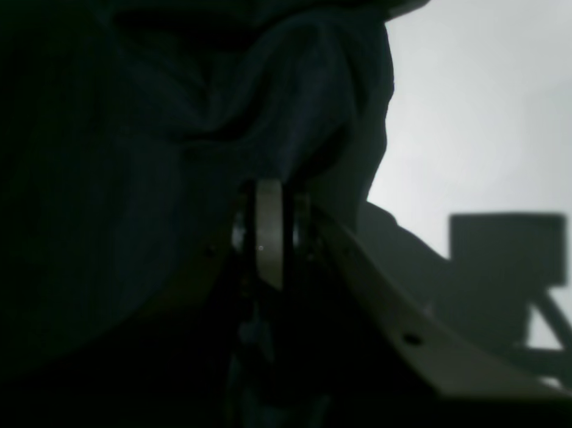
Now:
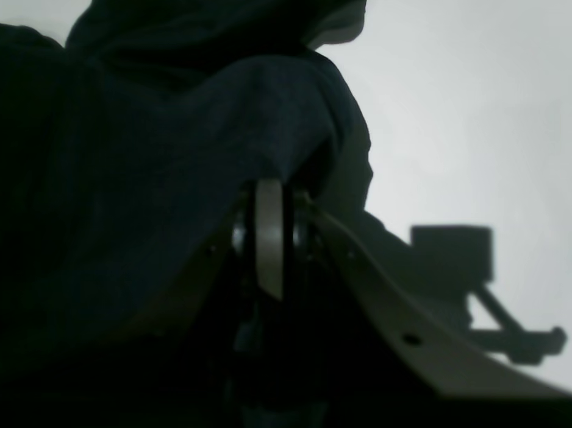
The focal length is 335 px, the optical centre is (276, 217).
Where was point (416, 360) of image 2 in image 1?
on the gripper
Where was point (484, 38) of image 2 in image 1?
out of view
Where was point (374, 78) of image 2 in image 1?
out of view
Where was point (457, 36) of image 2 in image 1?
out of view
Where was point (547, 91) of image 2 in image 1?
out of view
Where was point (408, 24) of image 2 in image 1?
out of view
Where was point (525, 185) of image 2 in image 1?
out of view
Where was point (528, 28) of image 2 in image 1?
out of view
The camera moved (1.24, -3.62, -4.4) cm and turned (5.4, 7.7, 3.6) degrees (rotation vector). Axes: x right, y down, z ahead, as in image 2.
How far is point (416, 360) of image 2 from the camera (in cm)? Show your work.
Match in image 1: it moves with the camera, so can't triangulate
Depth ≈ 5.2 cm
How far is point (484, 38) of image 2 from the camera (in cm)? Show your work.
Match in image 1: out of view, so can't triangulate
Depth ≈ 20.8 cm
